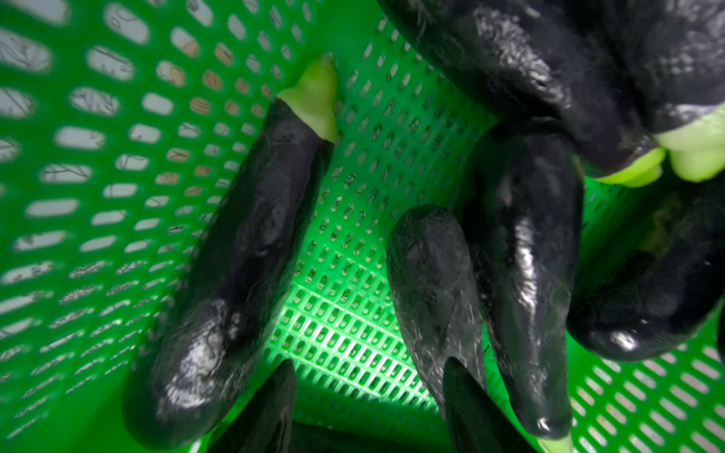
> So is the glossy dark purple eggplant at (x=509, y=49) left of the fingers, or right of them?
right
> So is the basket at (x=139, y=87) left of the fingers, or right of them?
left
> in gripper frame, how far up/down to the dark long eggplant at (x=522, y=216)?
2.1 in up
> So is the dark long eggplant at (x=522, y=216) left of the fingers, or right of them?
right
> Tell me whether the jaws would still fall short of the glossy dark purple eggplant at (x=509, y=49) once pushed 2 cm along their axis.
yes
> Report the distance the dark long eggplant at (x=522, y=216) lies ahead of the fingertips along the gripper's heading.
about 0.6 in
